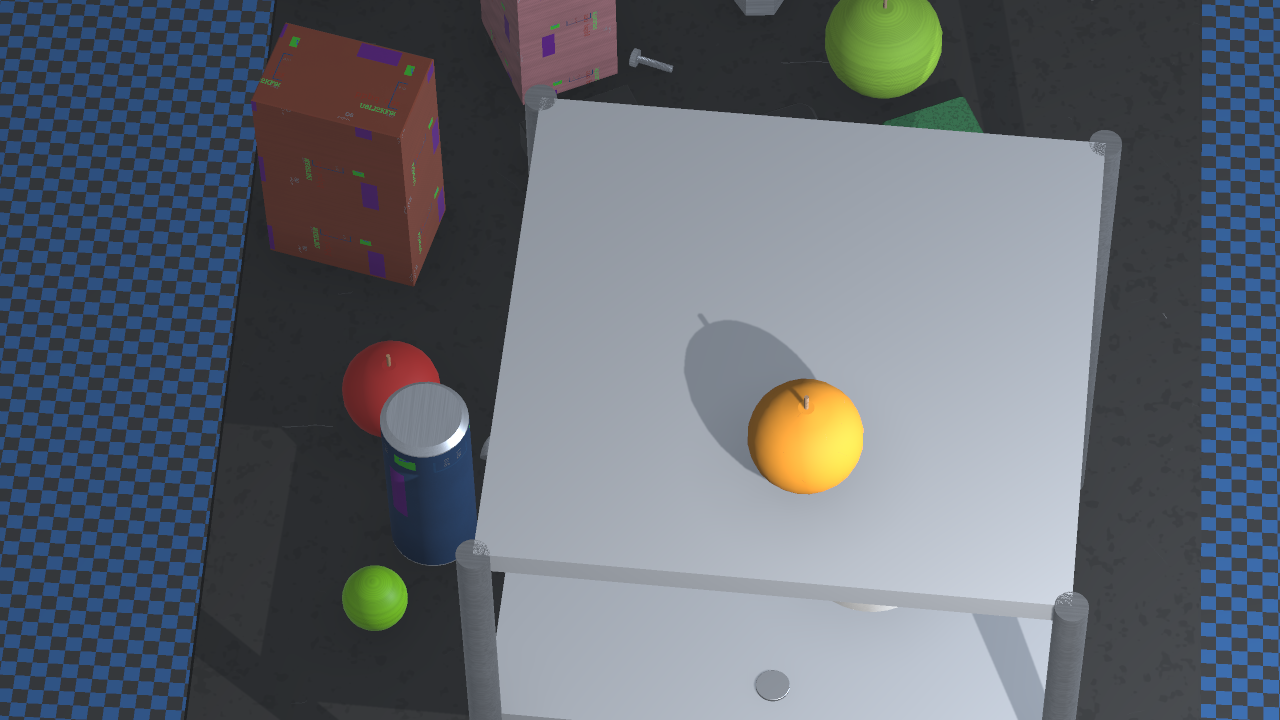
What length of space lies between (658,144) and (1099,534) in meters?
0.45

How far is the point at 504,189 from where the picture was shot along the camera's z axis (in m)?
3.27

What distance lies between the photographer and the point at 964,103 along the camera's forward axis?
327.2cm

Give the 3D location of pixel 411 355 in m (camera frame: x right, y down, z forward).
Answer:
(-0.141, -0.003, 3.138)

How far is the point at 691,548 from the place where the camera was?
8.863 ft

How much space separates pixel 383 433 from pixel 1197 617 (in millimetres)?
510

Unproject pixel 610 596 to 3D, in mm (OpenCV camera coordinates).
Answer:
(-17, 134, 2885)

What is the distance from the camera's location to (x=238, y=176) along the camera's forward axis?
13.335ft

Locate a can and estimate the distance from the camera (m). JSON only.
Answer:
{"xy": [428, 472], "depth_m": 3.021}

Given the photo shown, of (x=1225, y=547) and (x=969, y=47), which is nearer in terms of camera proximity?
(x=969, y=47)

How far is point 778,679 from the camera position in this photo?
2.85 m

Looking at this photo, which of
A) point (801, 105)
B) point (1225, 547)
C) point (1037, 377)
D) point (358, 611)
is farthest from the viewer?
point (1225, 547)

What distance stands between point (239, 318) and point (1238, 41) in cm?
119.3

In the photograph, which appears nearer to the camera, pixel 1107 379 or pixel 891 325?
pixel 891 325

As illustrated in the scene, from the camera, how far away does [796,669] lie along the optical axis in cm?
285.7

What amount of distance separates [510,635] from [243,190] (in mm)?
1244

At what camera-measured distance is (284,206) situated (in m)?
3.20

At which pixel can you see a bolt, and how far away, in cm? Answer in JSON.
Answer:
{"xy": [647, 61], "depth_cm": 331.5}

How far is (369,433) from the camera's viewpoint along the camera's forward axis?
10.332 ft
